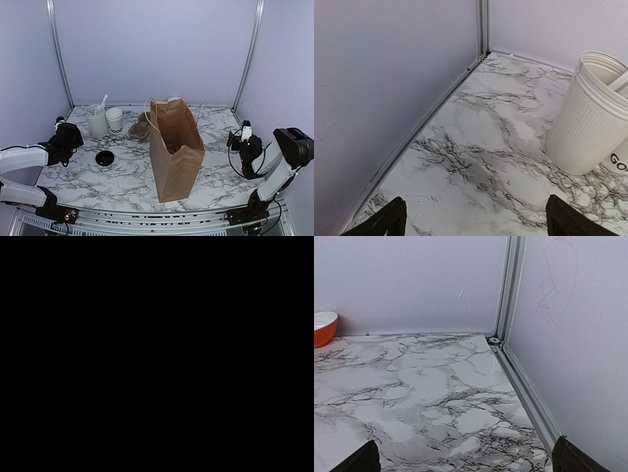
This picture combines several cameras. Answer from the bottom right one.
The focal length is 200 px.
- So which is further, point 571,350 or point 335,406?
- Point 571,350
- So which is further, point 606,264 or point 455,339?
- Point 455,339
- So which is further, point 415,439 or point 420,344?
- Point 420,344
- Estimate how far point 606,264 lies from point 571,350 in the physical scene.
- 13.7 centimeters
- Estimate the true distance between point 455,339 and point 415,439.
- 26.9 centimeters
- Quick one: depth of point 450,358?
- 38.0 centimeters
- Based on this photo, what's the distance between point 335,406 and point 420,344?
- 22.1 centimeters
